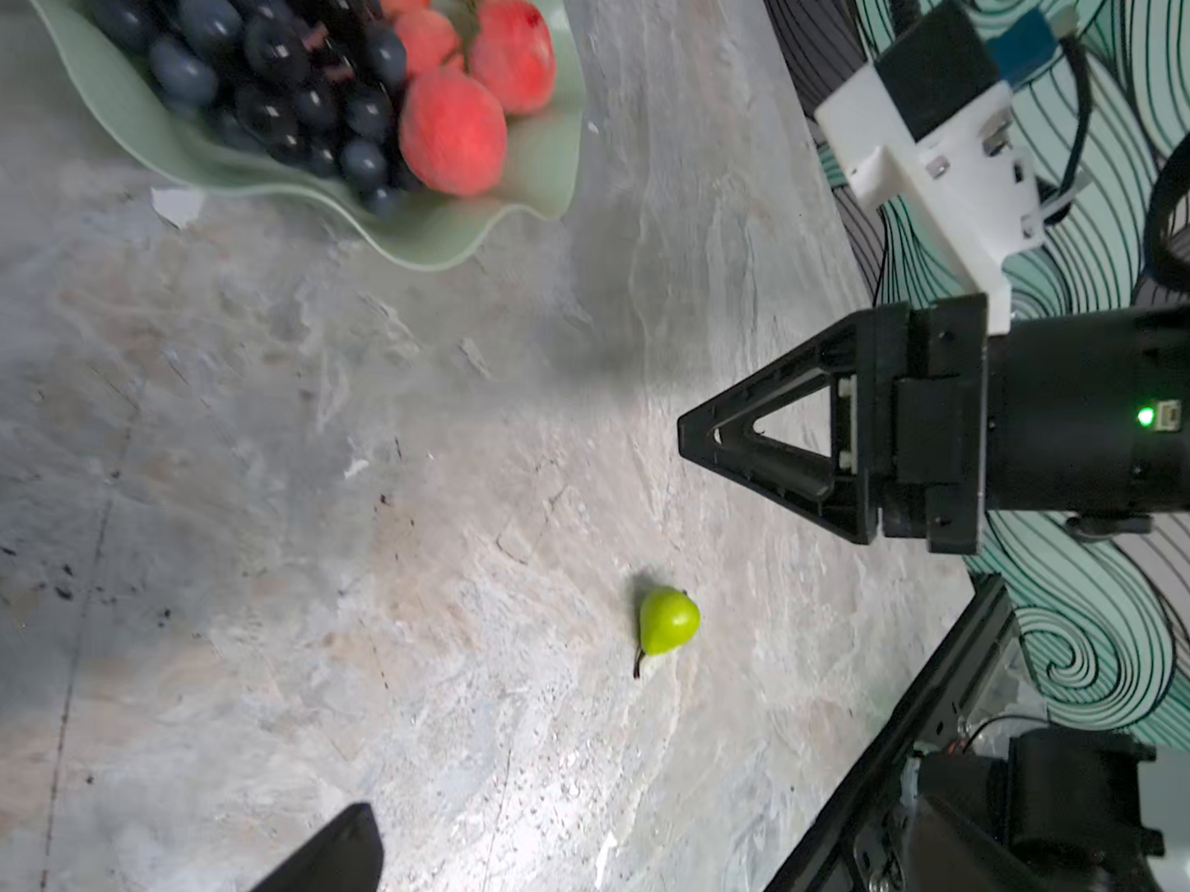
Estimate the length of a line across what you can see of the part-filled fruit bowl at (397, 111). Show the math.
Actual size ≈ 17.2 cm
Edge pixels: (111, 134), (579, 134)
Size in the image = 579 - 111 = 468 px
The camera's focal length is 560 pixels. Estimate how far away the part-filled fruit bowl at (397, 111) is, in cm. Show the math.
Distance from the camera = focal length · actual size / size in the image = 560 · 17.2 / 468 = 20.6 cm
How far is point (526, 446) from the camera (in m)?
0.287
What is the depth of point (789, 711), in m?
0.371
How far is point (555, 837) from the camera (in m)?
0.254
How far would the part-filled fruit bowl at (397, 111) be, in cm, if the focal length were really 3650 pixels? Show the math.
Distance from the camera = focal length · actual size / size in the image = 3650 · 17.2 / 468 = 134.1 cm
